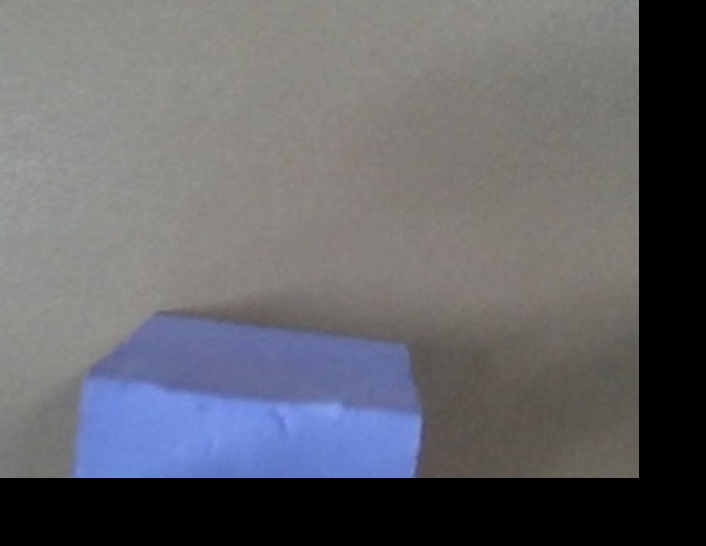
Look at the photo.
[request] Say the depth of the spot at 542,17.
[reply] Looks like 21.3 centimetres.
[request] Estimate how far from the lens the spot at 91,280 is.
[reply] 22.5 centimetres.
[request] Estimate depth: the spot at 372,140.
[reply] Its depth is about 21.8 centimetres.
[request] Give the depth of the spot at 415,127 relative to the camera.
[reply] Roughly 21.7 centimetres.
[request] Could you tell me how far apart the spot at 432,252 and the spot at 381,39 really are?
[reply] approx 5.0 centimetres
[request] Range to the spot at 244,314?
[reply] It's 22.4 centimetres away.
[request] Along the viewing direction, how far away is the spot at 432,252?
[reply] It's roughly 22.0 centimetres from the lens.
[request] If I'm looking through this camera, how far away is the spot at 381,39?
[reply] The depth is 21.5 centimetres.
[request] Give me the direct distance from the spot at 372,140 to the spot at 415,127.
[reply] Roughly 1.0 centimetres in a straight line.
